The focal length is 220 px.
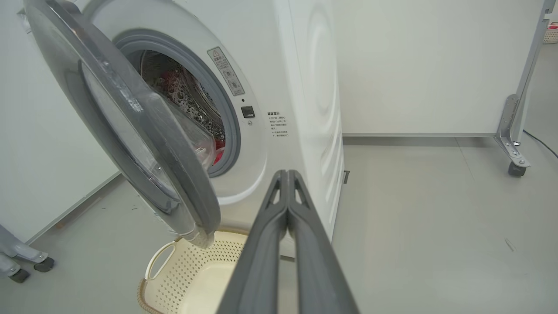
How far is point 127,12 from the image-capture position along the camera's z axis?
331mm

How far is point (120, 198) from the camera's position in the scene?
1.13 m

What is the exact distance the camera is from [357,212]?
718 mm

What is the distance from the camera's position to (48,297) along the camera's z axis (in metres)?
0.69

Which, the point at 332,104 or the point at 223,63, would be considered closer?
the point at 223,63

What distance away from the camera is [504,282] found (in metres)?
0.45

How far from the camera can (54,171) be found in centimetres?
92.4

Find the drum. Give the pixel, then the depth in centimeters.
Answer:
[187,100], 46.7 centimeters

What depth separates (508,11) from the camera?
559mm

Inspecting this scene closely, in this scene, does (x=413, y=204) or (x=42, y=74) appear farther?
(x=42, y=74)

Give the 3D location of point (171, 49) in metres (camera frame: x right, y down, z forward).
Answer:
(-0.177, -0.206, 0.348)

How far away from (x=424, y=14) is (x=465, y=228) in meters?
0.66

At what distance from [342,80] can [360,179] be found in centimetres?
40.1

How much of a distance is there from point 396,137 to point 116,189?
1550 mm

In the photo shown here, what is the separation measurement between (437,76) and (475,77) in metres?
0.12

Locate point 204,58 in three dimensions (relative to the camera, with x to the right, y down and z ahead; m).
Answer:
(-0.119, -0.187, 0.343)

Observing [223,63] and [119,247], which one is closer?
[223,63]

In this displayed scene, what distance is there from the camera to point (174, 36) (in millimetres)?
335

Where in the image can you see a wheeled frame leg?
(514, 131)
